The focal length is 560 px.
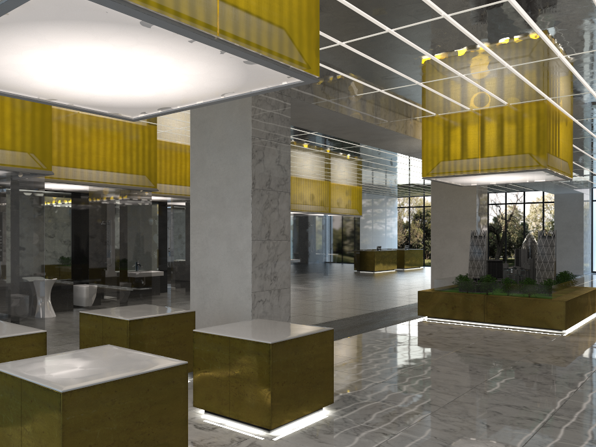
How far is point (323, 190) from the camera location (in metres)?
35.3

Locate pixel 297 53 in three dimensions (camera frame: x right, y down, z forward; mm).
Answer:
(-15, -1758, 5949)

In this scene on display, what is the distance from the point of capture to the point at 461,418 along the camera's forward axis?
26.4 ft

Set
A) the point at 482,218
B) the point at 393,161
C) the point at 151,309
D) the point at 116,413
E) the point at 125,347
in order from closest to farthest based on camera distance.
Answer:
the point at 116,413 < the point at 125,347 < the point at 151,309 < the point at 482,218 < the point at 393,161

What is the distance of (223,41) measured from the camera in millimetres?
4937

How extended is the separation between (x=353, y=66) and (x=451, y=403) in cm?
672

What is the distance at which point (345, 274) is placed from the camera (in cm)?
3737

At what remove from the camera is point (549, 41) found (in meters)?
11.3

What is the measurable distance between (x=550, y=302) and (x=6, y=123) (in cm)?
1406

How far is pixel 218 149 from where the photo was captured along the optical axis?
11242 mm

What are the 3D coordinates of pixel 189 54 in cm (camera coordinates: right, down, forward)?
(-101, -160, 519)

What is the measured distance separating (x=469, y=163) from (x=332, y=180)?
18.9m

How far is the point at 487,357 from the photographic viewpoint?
485 inches

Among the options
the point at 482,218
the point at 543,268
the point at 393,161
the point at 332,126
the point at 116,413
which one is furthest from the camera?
the point at 393,161

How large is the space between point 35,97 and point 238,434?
4.84 m

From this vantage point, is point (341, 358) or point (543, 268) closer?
point (341, 358)

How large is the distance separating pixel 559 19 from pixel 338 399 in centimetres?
696

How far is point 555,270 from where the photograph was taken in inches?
723

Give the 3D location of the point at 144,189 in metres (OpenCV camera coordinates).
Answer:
(-4.61, -1.05, 16.44)

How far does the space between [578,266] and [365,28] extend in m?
36.5

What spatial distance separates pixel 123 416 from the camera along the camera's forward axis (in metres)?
4.78

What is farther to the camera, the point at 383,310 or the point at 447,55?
the point at 383,310

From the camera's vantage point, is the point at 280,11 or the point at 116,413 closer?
the point at 116,413
